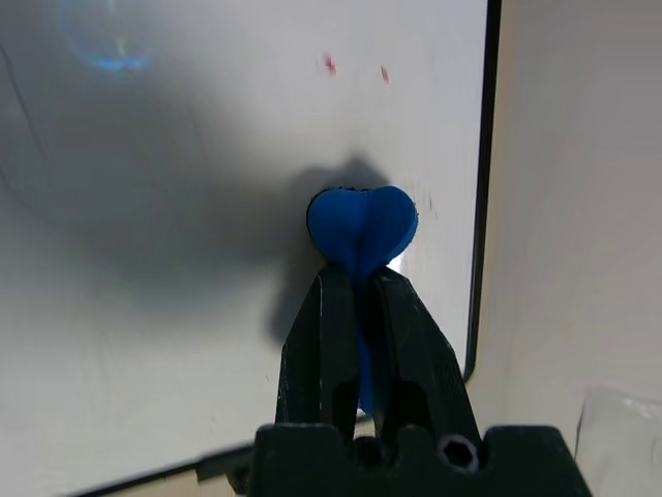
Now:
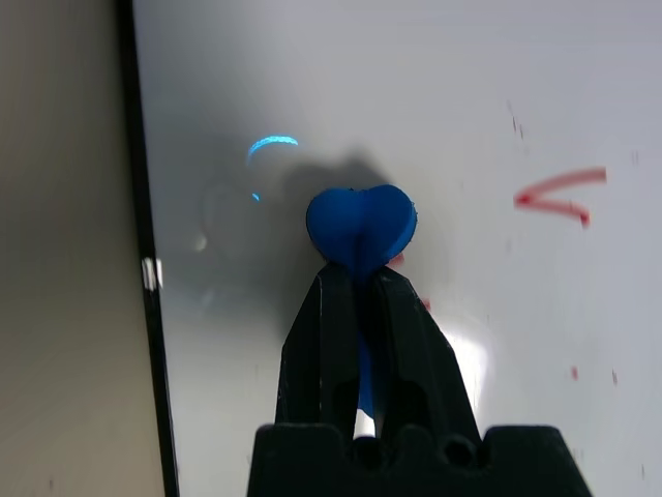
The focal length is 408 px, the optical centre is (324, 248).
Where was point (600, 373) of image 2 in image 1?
[366, 70]
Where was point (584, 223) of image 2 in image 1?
out of view
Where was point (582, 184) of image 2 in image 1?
out of view
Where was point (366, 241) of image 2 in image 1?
moved
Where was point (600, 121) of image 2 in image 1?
out of view
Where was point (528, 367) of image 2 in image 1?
[260, 60]
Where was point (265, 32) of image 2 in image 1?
out of view
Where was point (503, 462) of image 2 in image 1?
on the gripper
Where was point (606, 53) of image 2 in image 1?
out of view
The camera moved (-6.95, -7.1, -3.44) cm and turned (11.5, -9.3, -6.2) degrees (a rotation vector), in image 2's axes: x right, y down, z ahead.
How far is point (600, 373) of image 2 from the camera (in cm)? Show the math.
Same point in image 1: (366, 70)
Lens distortion: small
Corrected for the turn = (366, 70) rotated by (-11.5, 9.3, 6.2) degrees = (444, 165)
Disparity in y = 165 - 373 = -208 px
Pixels from centre = 165 - 248 = -83 px
Depth = (focal length × move down - pixels from centre × move ahead) / disparity = (408 × (-7.1) - (-83) × (-3.44)) / (-208) = (-2896.8 - 285.52) / (-208) = -3182.32 / (-208) = 15.3 cm
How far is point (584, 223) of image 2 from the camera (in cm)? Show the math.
Same point in image 1: out of view, so can't triangulate
Depth by eye ≈ 14.3 cm
